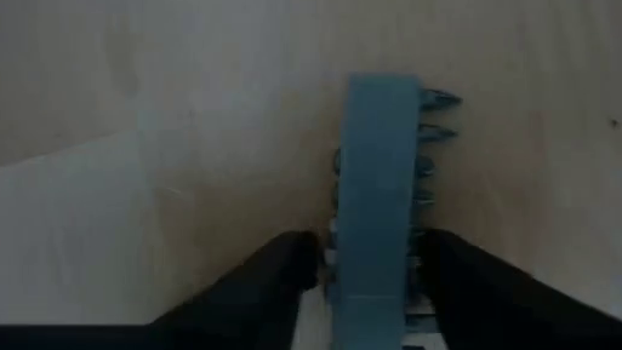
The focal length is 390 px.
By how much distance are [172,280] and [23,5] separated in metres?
0.070

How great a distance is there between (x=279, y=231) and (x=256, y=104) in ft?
0.097

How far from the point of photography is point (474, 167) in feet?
0.288

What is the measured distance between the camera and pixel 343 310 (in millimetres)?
88

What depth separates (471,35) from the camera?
84 millimetres

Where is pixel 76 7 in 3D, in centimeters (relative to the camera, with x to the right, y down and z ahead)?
(-5.2, -3.7, 8.8)

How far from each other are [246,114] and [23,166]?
54mm

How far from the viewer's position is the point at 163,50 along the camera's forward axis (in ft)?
0.294

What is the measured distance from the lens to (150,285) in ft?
0.311

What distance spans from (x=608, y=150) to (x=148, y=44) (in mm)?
106

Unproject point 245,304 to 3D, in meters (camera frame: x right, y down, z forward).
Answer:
(-0.011, 0.021, 0.065)

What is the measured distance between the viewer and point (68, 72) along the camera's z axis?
9.0 cm

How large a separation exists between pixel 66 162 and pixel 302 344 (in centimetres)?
7.1

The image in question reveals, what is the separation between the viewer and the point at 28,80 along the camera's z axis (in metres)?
0.090

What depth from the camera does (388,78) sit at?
85 mm

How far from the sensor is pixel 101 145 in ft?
0.301

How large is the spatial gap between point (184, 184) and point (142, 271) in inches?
0.93

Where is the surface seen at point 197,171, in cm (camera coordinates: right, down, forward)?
(-2.6, -0.1, 9.1)
